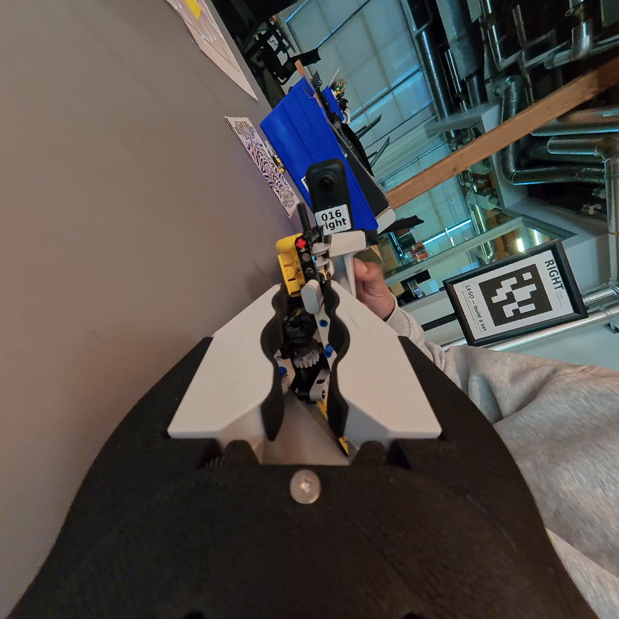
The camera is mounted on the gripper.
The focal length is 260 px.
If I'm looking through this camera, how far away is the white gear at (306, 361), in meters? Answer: 0.160 meters
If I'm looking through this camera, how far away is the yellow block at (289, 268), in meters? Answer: 0.145 meters
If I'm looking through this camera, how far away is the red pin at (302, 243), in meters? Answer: 0.139 meters
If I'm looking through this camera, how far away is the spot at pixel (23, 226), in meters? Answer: 0.099 meters
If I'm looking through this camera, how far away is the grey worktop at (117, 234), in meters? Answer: 0.132 meters
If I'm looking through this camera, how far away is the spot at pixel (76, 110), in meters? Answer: 0.141 meters
